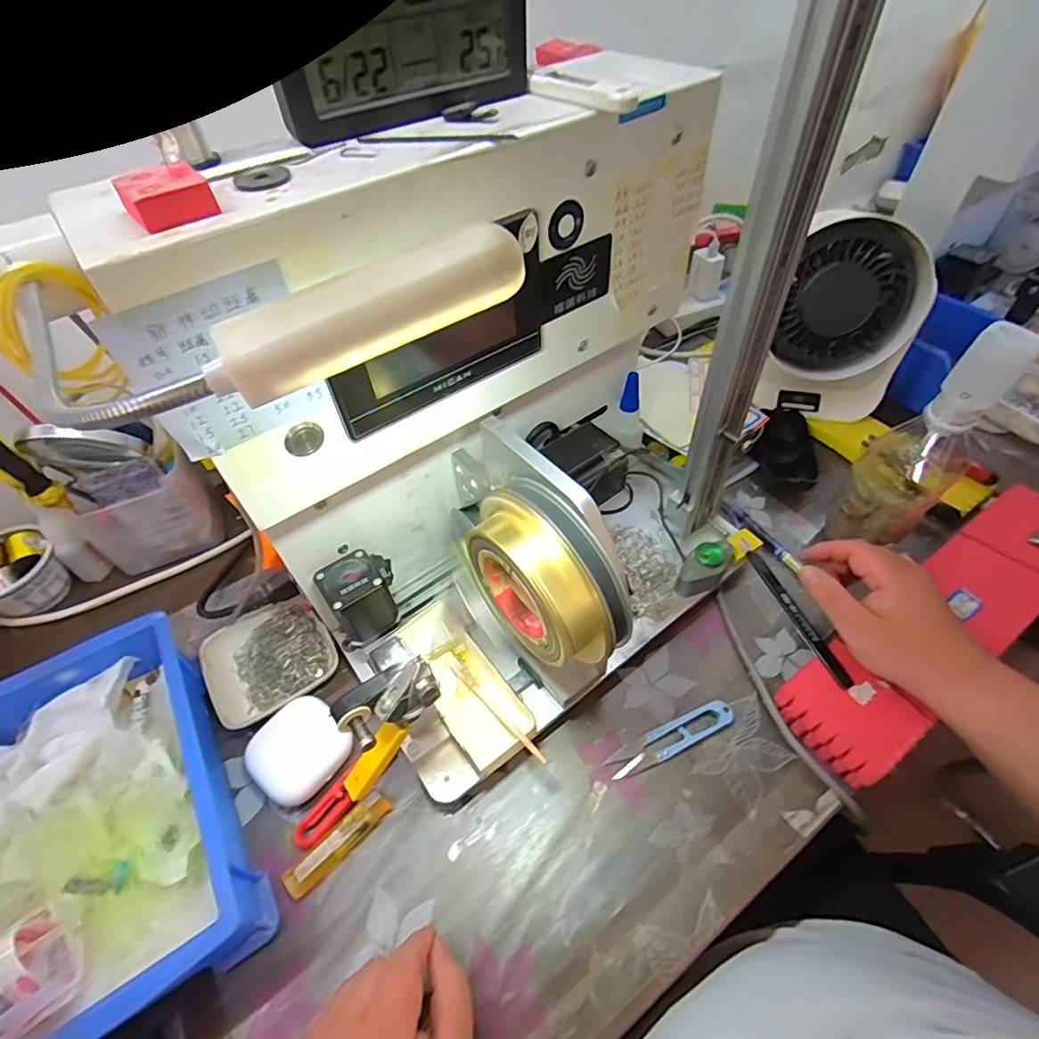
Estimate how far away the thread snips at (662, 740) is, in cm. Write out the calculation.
Edge pixels: (612, 776), (733, 712)
Physical span ≈ 10.3 cm
Apparent span = √((733 − 612)² + (776 − 712)²) = 137 px
Focal length ≈ 540 px
Depth = focal length × physical span / apparent span = 540 × 10.3 / 137 = 40.6 cm
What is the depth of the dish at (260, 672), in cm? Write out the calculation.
Edge pixels: (207, 694), (326, 628)
Physical span ≈ 11.5 cm
Apparent span = √((326 − 207)² + (694 − 628)²) = 136 px
Depth = focal length × physical span / apparent span = 540 × 11.5 / 136 = 45.7 cm
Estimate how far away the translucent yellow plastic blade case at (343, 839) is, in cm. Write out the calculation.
Edge pixels: (287, 893), (387, 798)
Physical span ≈ 9.6 cm
Apparent span = √((387 − 287)² + (893 − 798)²) = 138 px
Depth = focal length × physical span / apparent span = 540 × 9.6 / 138 = 37.6 cm
